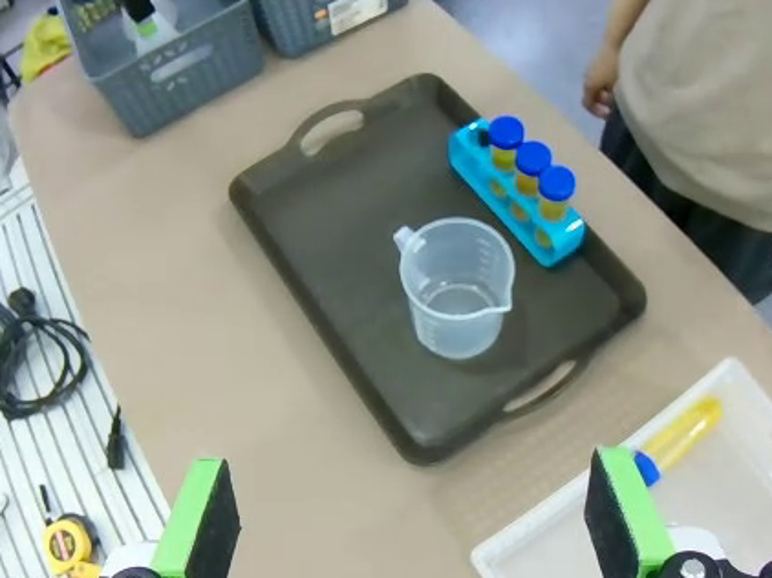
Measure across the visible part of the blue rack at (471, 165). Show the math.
Real size ≈ 17.9 cm
Edge pixels: (453, 133), (573, 253)
Size in pixels = √((573 − 453)² + (253 − 133)²) = 170 px
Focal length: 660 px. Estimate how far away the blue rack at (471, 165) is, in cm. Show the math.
Depth = focal length × real size / size in pixels = 660 × 17.9 / 170 = 69.5 cm
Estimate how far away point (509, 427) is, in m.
0.604
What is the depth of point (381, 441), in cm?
60.8
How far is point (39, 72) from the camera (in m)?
1.773
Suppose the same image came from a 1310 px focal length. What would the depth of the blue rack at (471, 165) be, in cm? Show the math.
Depth = focal length × real size / size in pixels = 1310 × 17.9 / 170 = 137.9 cm
